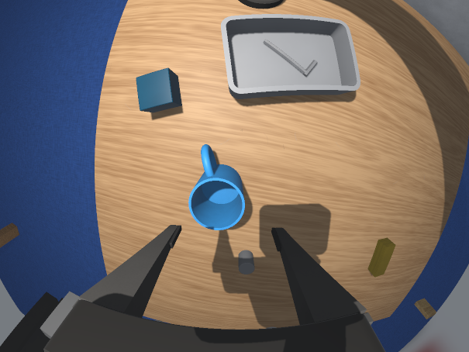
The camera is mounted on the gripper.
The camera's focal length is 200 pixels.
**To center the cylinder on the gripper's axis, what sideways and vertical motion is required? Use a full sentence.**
Lining the jaws up with the cylinder requires a translation of 0.024 m right and 0.142 m down.

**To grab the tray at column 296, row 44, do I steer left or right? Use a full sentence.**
To center on the tray, the arm must translate right.

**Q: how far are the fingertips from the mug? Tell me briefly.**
The mug sits 0.174 m from the gripper's fingertips.

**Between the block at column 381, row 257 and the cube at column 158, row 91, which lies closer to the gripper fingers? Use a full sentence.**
Given the block at column 381, row 257 and the cube at column 158, row 91, the closer one to the gripper is the cube.

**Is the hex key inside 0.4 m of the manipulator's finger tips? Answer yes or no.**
Yes

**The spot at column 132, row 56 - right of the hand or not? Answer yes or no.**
No

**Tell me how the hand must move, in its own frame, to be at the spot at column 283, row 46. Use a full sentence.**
To touch the spot at column 283, row 46, the robot must shift its gripper 0.080 m right, 0.202 m up and 0.171 m forward.

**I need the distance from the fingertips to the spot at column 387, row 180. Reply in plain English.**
Straight-line range from the fingertips to the spot at column 387, row 180: 0.354 m.

